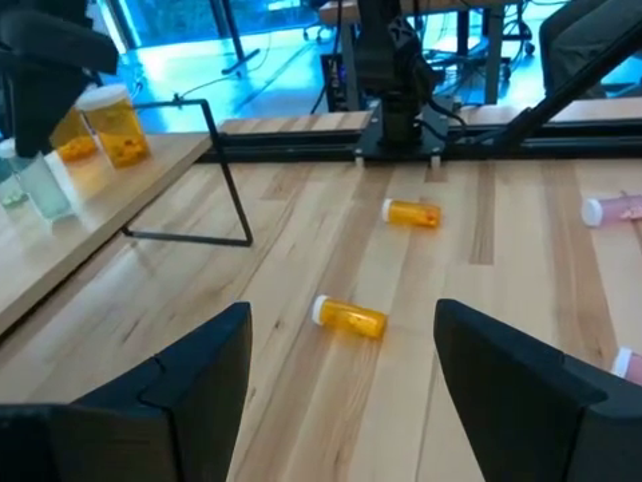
In the depth comparison of the surface at (329, 411) and the surface at (292, 90), the closer one is the surface at (329, 411).
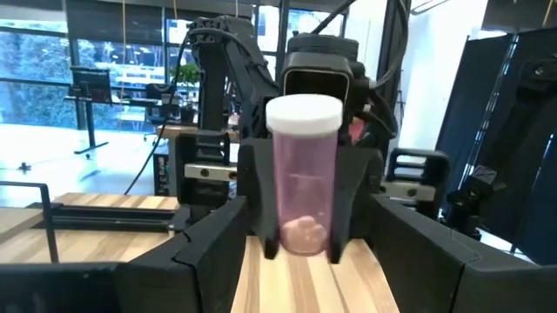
In the depth comparison of the surface at (3, 126) and the surface at (529, 156), the closer one is the surface at (529, 156).
